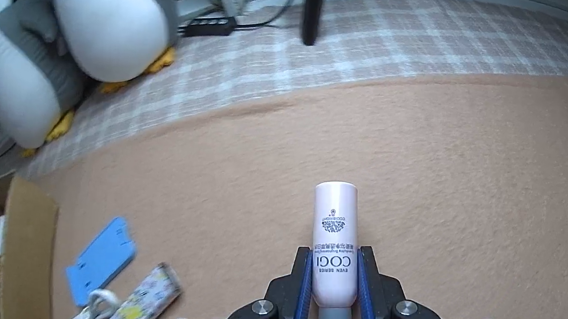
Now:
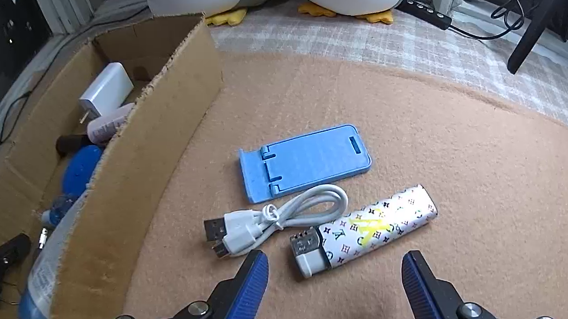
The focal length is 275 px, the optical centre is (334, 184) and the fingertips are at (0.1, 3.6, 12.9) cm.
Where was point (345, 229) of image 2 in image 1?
out of view
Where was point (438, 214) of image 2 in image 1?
[182, 287]
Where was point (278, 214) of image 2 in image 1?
[87, 316]
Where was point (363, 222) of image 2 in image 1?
[127, 311]
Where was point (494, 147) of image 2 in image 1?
[253, 174]
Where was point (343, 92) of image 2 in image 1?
[118, 179]
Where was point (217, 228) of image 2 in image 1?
out of view
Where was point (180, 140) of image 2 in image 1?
[43, 271]
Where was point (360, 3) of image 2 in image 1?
[132, 65]
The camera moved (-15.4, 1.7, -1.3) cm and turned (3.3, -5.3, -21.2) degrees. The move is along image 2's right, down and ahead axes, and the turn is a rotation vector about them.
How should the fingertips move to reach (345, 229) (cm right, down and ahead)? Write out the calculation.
Same point in image 1: out of view, so can't triangulate
Estimated depth ~ 14.0 cm
Right of the camera = (x - centre x) * depth / focal length = (345 - 334) * 14.0 / 275 = 0.6 cm
Down from the camera = (y - centre y) * depth / focal length = (229 - 184) * 14.0 / 275 = 2.3 cm
Offset = (right, down, depth) - fingertips = (0.6, 2.3, 14.0) - (0.1, 3.6, 12.9) = (0.5, -1.3, 1.1) cm
Between the fingers? maybe
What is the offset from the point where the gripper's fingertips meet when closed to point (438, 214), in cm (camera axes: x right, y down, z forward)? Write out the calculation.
Same point in image 1: (182, 287)
Lens distortion: too large to triangulate
Estimated depth ~ 15.7 cm
Right of the camera ~ 6.3 cm
Down from the camera ~ 1.8 cm
Offset = (right, down, depth) - fingertips = (6.3, 1.8, 15.7) - (0.1, 3.6, 12.9) = (6.2, -1.8, 2.8) cm
Between the fingers? no
